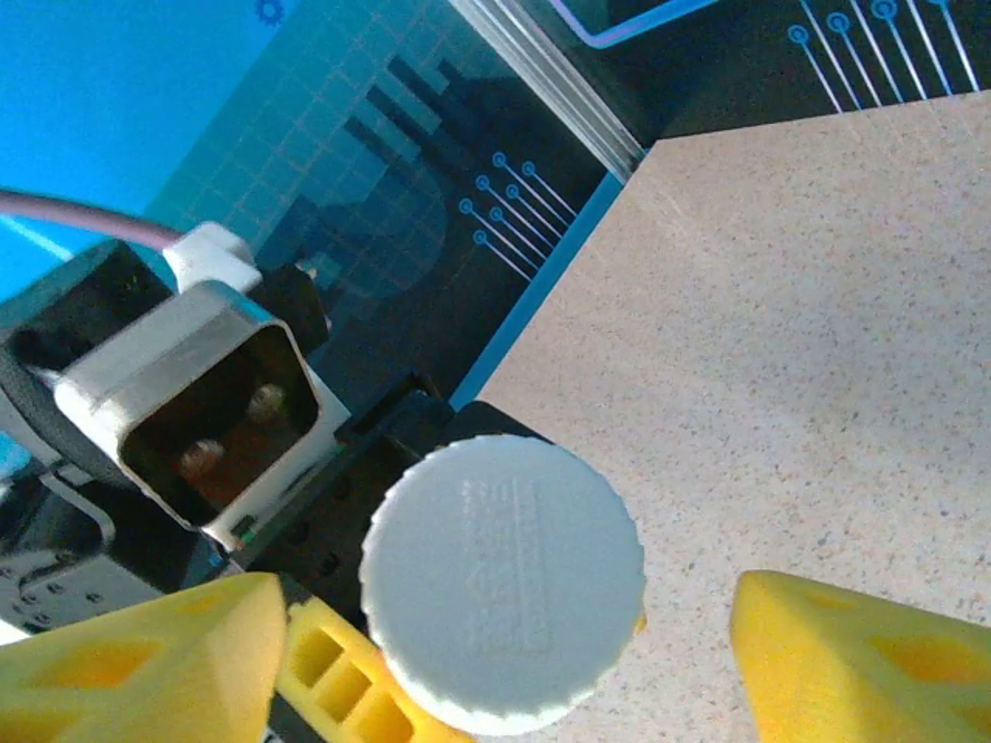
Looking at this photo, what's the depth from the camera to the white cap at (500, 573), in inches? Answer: 3.5 in.
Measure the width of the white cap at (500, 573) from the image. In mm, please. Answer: 41 mm.
